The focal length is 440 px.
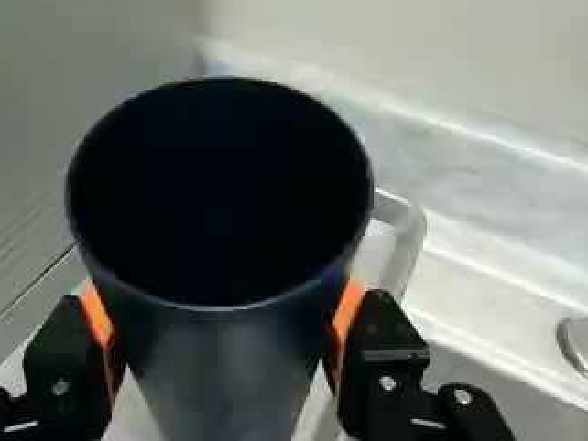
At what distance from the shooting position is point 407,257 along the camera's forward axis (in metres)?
0.372

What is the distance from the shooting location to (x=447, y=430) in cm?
12.4

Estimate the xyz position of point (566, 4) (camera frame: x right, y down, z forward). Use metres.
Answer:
(0.180, -0.145, 0.315)

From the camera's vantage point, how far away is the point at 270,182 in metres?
0.152

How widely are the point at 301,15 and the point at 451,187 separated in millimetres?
201

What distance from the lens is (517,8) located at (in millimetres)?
325

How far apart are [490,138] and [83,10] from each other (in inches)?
12.43

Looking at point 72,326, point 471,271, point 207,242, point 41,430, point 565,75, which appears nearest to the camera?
point 41,430

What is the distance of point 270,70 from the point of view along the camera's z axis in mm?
412

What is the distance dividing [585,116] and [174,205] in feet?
1.101

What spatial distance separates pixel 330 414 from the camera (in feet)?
0.941

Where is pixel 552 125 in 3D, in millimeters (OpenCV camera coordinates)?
(198, -75, 372)

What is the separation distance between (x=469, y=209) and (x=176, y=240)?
1.038 feet

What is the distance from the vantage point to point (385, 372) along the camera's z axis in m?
0.134

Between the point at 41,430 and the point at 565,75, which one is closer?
the point at 41,430

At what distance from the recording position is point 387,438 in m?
0.115

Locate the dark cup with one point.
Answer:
(231, 370)

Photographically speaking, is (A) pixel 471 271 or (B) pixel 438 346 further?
(A) pixel 471 271
